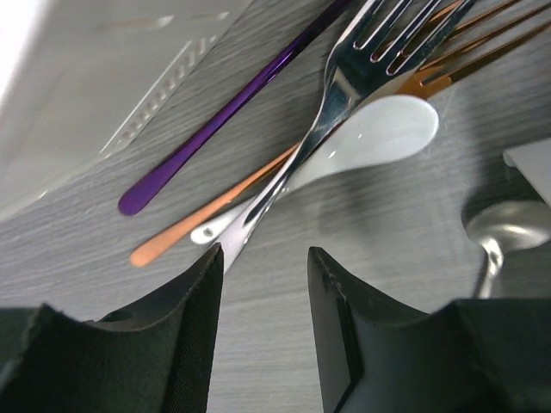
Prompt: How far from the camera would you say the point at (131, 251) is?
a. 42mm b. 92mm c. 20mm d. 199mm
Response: d

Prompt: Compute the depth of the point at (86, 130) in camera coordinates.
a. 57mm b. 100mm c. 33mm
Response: b

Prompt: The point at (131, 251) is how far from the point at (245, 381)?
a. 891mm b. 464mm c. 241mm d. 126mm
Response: d

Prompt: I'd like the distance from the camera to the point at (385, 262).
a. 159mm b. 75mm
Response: a

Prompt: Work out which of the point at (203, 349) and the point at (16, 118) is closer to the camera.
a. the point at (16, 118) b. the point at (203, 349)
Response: a

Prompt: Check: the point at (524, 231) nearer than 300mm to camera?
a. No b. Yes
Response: b

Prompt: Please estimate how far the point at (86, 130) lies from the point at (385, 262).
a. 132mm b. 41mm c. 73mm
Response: a

